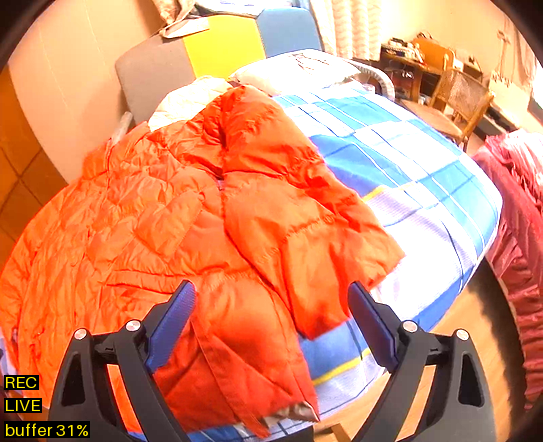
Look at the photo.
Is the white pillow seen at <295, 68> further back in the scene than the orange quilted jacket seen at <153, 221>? Yes
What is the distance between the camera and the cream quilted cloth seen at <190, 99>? It's roughly 73.8 cm from the lens.
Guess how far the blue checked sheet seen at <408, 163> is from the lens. That's 28.3 cm.
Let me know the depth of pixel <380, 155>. 29.8 cm, roughly.
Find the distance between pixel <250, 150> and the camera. 21.2 cm or so.
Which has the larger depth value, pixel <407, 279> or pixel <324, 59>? Pixel <324, 59>, by depth.
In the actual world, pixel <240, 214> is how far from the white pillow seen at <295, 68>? Somewhere around 81.7 cm.
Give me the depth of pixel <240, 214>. Depth: 18.3 cm.
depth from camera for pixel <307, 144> Pixel <307, 144> sits about 20.8 cm away.
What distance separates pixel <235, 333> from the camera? Roughly 13.9 cm.
